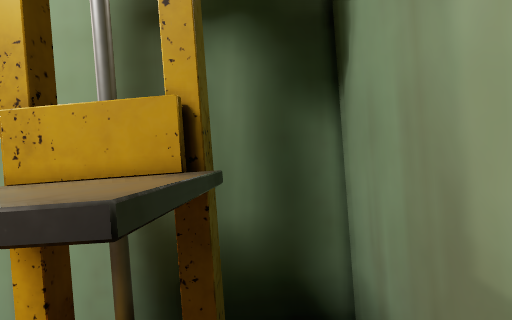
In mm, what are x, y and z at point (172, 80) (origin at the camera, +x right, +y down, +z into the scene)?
(-189, -180, 710)

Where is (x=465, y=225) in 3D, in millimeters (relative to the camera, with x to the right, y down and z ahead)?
(255, 80, 380)

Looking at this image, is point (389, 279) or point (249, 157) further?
point (249, 157)

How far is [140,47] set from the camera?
1.027 meters

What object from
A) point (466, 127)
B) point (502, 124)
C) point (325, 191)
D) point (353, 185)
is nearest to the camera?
point (502, 124)

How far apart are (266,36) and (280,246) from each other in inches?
26.71

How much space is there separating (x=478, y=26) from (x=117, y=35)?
3.347 ft

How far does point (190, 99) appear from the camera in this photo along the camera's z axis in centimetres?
70.8

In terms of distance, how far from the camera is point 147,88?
1.028 meters

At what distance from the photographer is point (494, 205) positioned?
32.7 cm

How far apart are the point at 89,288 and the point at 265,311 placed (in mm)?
592

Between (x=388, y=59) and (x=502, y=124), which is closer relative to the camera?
(x=502, y=124)

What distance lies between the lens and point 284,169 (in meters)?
1.008

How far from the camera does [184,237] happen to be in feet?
2.338

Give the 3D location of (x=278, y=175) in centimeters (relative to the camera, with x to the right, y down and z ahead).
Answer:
(7.3, 5.0, 100.9)

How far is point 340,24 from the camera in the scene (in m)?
0.913

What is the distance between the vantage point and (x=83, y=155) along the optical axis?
681 mm

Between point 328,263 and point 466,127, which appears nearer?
point 466,127

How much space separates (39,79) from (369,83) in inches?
30.92

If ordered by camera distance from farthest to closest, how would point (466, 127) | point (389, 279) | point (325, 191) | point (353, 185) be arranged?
point (325, 191) → point (353, 185) → point (389, 279) → point (466, 127)

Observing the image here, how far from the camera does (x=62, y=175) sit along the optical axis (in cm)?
68.4

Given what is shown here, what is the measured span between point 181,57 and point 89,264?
775 millimetres

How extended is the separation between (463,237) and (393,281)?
0.296 metres
